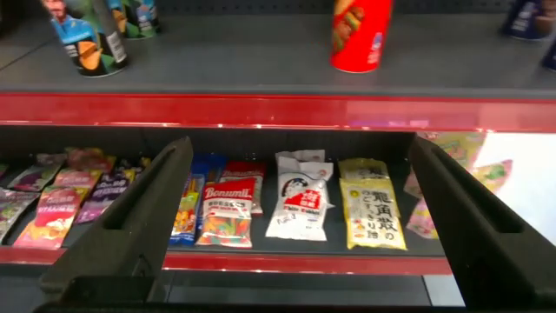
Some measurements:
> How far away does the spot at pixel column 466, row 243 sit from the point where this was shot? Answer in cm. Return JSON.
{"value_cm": 8.2}
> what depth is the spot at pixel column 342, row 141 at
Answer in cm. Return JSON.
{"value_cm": 80.8}
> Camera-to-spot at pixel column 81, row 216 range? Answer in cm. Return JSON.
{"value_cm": 71.3}
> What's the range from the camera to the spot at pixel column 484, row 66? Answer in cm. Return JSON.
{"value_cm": 37.7}
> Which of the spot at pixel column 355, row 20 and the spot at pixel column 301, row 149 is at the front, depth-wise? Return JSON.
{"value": "spot at pixel column 355, row 20"}
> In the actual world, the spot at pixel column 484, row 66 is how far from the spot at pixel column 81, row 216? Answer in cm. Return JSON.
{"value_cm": 87.8}
